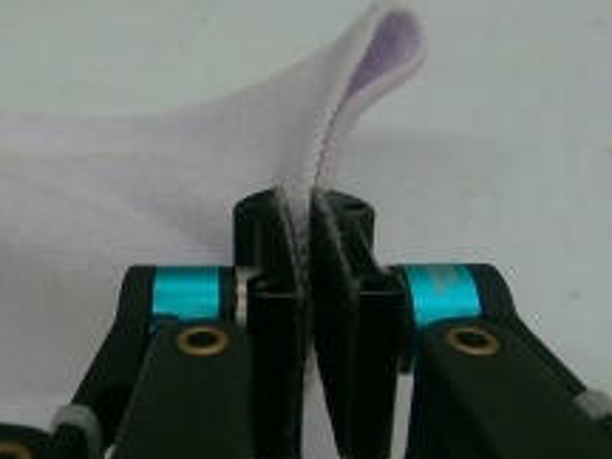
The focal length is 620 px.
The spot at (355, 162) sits 8.5 in from the camera.
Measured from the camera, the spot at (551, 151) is 8.2 in away.
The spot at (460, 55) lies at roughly 9.5 in from the camera.
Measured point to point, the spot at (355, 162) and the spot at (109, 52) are 5.5 in apart.
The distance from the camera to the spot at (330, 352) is 3.5 in.
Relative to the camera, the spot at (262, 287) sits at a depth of 3.3 in.
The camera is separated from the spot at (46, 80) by 10.8 in.
